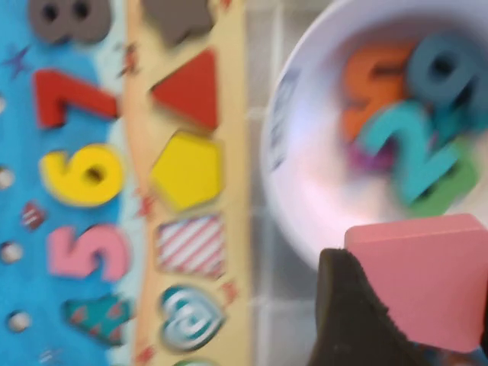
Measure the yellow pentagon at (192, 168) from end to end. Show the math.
Physical size ≈ 3.7 cm
Endpoints: (172, 203), (210, 140)
Size in the image = √((210 - 172)² + (203 - 140)²) = 74 px
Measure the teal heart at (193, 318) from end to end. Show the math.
Physical size ≈ 3.0 cm
Endpoints: (167, 318), (224, 318)
Size in the image = 224 - 167 = 57 px
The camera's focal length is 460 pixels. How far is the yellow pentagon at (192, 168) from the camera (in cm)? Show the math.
Depth = focal length · physical size / size in the image = 460 · 3.7 / 74 = 23.0 cm
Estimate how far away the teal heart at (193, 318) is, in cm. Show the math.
Depth = focal length · physical size / size in the image = 460 · 3.0 / 57 = 24.2 cm
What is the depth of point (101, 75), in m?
0.23
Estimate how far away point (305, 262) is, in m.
0.24
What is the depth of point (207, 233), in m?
0.23
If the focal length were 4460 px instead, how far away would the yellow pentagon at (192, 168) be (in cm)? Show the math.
Depth = focal length · physical size / size in the image = 4460 · 3.7 / 74 = 223.0 cm
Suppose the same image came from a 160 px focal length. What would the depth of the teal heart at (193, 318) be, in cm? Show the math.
Depth = focal length · physical size / size in the image = 160 · 3.0 / 57 = 8.4 cm
